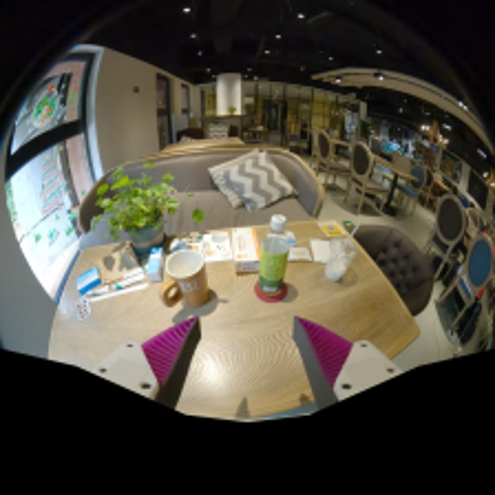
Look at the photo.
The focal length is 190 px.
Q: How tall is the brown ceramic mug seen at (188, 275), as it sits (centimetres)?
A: 12.6 cm.
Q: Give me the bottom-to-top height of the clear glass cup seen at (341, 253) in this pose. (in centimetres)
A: 11.4 cm.
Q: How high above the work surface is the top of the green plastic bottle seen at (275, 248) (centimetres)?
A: 20.7 cm.
